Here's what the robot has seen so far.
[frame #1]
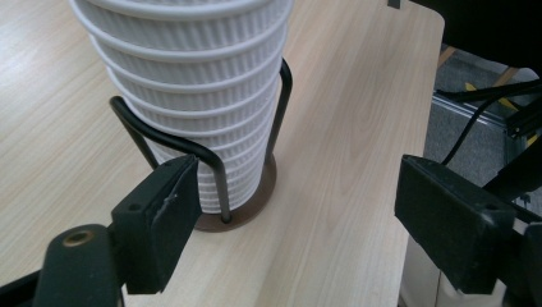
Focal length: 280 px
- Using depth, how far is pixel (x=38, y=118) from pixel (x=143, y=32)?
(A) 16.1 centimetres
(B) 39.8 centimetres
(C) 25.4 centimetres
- C
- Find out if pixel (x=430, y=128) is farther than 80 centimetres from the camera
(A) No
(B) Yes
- B
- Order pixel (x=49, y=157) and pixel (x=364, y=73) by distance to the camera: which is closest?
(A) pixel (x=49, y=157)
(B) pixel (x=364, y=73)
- A
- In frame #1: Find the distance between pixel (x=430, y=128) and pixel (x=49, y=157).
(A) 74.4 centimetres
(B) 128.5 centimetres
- B
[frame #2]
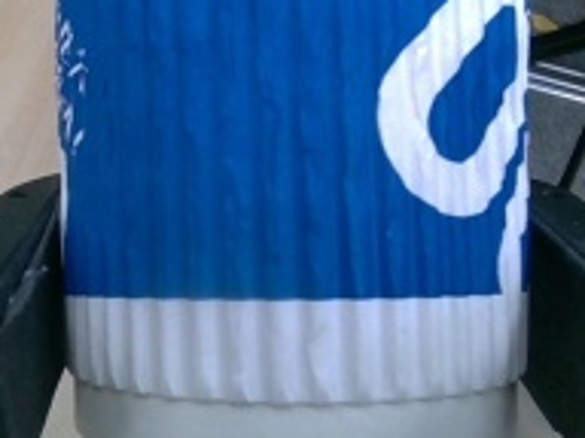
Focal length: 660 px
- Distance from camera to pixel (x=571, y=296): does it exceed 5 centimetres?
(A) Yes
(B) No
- A
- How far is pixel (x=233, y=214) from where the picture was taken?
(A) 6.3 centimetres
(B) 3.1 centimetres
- A
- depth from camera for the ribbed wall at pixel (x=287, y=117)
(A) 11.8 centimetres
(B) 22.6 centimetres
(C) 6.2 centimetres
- C
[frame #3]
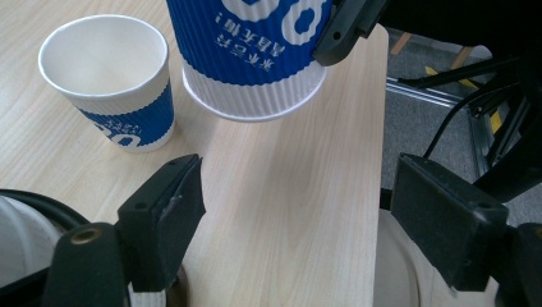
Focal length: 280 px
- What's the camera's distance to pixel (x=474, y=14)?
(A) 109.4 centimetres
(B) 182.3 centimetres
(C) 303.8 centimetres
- A
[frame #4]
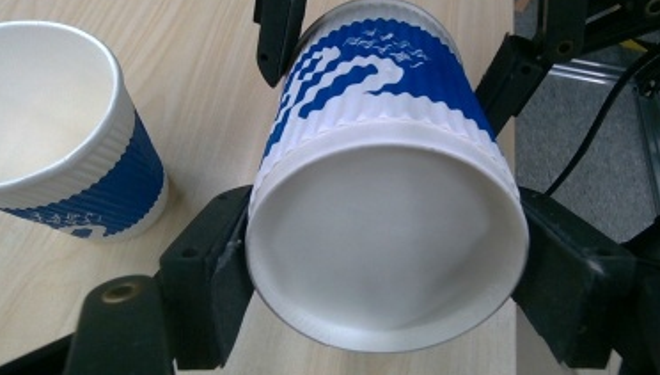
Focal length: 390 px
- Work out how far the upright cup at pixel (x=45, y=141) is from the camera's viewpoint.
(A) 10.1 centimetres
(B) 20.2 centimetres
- B
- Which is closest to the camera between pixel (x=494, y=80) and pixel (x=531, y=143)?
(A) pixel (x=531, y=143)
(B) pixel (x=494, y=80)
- B
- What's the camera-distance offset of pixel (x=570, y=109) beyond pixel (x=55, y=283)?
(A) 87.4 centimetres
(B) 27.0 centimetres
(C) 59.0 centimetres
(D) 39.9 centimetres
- A
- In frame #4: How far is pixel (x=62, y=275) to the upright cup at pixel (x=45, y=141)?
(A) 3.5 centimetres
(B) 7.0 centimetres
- B
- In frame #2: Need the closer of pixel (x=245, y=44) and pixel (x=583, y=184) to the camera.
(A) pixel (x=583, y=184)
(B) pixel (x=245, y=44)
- B
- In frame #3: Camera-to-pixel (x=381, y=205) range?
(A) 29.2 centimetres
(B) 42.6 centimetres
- B
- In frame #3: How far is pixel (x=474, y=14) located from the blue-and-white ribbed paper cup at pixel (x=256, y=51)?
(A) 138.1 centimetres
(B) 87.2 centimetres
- A
